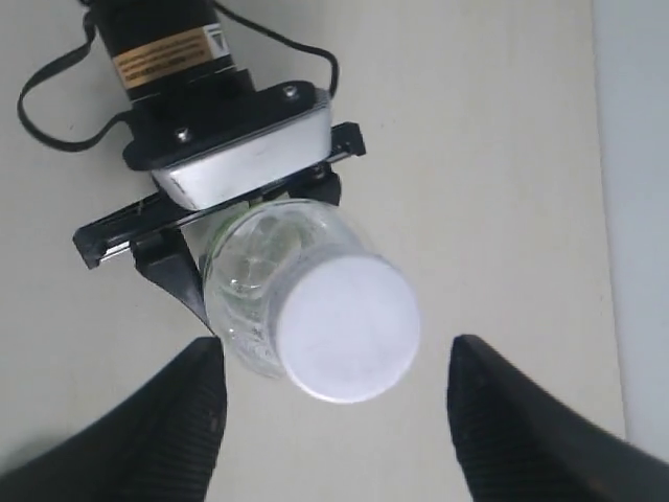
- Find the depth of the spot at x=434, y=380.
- About 39.0cm.
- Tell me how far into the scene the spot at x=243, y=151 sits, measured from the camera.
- About 20.1cm.
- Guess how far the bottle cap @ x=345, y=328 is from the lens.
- About 12.9cm.
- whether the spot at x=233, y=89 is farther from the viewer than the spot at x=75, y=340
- No.
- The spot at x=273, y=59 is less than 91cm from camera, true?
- Yes.
